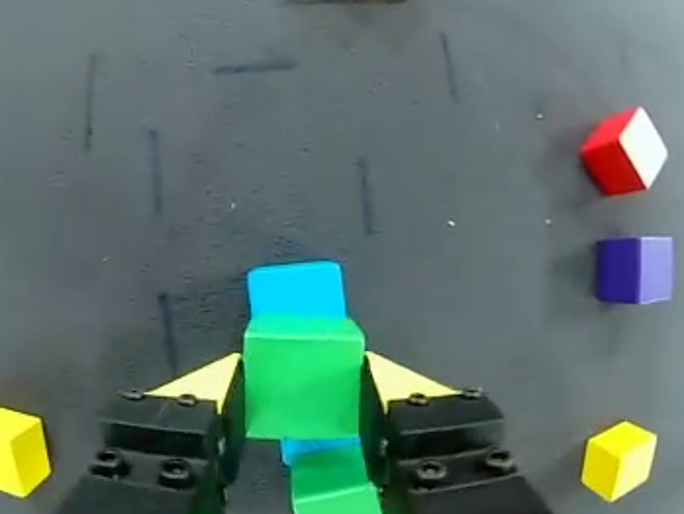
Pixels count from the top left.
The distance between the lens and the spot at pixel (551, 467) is 0.180 metres.
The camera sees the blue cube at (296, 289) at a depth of 0.131 metres.
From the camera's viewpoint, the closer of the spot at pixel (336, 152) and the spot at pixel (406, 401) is the spot at pixel (406, 401).
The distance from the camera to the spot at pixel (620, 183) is 0.166 metres.
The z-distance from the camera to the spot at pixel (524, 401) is 0.176 metres.
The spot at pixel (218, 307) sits 0.156 metres from the camera.
